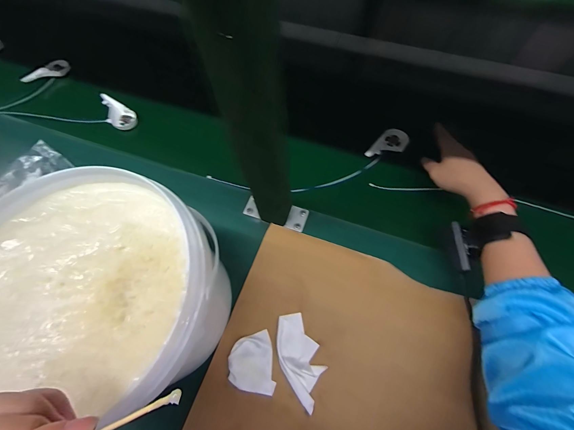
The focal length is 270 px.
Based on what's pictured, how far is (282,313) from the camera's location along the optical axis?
0.376 metres

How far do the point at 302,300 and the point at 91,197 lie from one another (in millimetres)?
280

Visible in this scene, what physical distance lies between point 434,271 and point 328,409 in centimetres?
23.5

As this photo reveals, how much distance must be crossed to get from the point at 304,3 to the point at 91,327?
1.245 metres

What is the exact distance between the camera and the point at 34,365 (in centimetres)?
20.9

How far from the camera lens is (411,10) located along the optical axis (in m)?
1.244

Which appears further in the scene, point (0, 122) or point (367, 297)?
point (0, 122)

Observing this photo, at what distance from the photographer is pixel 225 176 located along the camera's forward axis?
64.5cm

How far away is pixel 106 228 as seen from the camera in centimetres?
26.0

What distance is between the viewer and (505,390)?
0.257 metres

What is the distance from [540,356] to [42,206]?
19.53 inches

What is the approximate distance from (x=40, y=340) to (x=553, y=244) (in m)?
0.715

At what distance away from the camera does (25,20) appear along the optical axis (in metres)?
0.692

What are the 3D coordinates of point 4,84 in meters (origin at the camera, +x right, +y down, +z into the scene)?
(-0.745, -0.344, 0.719)

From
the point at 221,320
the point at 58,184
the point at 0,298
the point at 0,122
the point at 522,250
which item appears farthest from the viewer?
the point at 0,122

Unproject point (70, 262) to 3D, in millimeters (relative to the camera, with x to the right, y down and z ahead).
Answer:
(-195, 43, 246)

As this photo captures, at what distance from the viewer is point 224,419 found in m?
0.333

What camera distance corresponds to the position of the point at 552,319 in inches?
9.98

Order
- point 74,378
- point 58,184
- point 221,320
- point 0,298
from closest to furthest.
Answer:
point 74,378
point 0,298
point 58,184
point 221,320

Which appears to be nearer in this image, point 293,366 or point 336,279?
point 293,366

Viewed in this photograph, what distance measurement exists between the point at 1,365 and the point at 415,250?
46.7 cm

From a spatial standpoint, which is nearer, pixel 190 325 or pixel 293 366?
pixel 190 325

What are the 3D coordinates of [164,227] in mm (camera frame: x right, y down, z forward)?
(-117, 12, 260)
